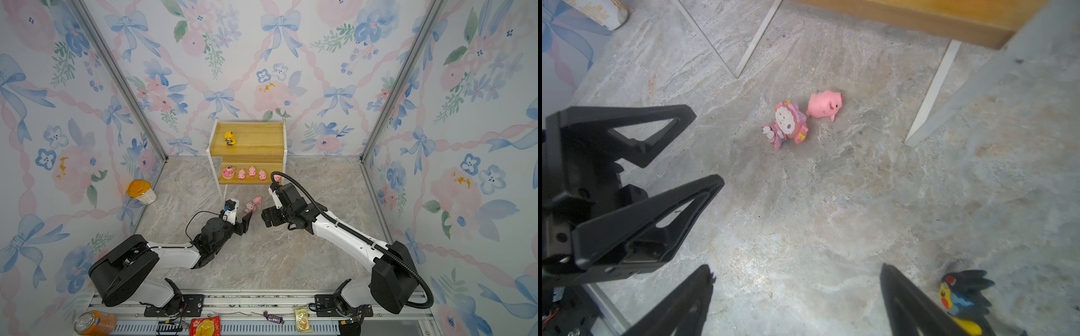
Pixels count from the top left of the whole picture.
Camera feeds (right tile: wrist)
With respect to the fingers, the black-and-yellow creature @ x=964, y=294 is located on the right.
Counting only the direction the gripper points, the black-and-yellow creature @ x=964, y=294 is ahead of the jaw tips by 4.1 centimeters.
